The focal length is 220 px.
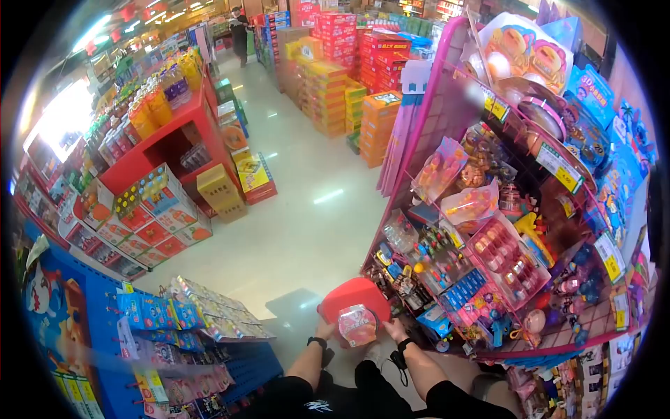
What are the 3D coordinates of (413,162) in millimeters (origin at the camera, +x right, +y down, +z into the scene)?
(213, -145, 572)

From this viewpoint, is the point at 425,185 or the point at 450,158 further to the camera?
the point at 425,185

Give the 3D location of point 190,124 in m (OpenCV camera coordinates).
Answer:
(-0.974, -0.588, 1.083)

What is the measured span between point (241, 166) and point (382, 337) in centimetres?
169.6

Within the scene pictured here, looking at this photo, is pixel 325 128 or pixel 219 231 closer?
pixel 219 231

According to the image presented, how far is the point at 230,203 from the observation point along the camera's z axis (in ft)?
4.88

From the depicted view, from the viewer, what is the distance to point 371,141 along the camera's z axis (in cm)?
158.9

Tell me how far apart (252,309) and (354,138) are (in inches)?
75.43

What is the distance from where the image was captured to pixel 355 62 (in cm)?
181.2

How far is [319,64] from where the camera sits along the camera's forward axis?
1.58m

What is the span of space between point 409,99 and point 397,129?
82 mm

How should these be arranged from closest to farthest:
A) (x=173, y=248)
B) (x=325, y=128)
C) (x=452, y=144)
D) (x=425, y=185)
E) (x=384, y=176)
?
(x=452, y=144) → (x=425, y=185) → (x=384, y=176) → (x=173, y=248) → (x=325, y=128)

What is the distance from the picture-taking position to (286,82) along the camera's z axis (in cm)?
228.7

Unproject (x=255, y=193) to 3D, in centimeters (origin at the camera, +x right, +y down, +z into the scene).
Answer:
(-65.8, -15.7, 163.0)

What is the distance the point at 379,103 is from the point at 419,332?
5.100 ft

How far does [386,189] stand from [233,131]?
1.47 m

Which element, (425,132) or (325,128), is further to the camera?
(325,128)

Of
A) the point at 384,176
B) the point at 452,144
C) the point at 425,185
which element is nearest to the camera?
the point at 452,144

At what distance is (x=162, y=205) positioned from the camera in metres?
1.06

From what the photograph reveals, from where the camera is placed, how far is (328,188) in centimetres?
228.9

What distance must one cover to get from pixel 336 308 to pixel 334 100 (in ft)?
5.45

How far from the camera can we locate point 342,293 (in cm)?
90.4

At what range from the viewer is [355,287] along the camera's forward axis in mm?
905
